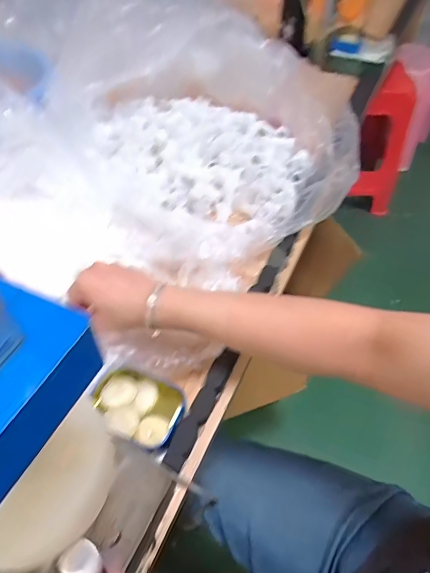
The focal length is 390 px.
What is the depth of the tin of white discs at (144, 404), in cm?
40.6
